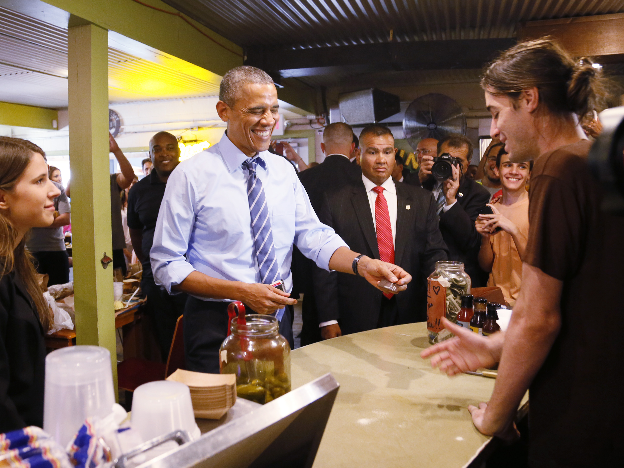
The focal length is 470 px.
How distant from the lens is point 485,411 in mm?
1112

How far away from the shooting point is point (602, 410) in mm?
908

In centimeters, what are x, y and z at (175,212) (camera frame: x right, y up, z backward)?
(-51, 8, -178)

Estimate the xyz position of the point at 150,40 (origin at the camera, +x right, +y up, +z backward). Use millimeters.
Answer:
(-1212, 1454, -3552)

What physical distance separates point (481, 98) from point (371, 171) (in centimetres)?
522

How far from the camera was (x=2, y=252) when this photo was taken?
1.34 metres

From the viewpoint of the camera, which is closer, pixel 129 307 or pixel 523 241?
pixel 523 241

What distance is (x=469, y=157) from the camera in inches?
142

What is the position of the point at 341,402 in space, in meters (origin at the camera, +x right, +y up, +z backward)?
(0.08, -0.46, -1.29)

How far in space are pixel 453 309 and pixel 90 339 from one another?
2375mm

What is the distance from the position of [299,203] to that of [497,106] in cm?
111

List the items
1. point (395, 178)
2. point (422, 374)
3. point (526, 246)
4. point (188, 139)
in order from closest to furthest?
point (526, 246)
point (422, 374)
point (395, 178)
point (188, 139)

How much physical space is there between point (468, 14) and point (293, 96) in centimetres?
307

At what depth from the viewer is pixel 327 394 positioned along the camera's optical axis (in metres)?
0.69

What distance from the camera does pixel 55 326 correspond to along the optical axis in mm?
2846

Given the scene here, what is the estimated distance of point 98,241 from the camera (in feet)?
9.84

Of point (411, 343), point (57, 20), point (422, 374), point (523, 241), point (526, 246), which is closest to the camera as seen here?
point (526, 246)

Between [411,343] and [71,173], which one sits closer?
[411,343]

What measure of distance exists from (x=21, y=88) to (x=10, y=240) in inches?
295

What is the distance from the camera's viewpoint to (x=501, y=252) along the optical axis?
2.69 meters

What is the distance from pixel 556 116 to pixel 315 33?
4.13 meters

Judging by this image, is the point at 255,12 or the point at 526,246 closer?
the point at 526,246

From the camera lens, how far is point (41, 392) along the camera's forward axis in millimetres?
1288
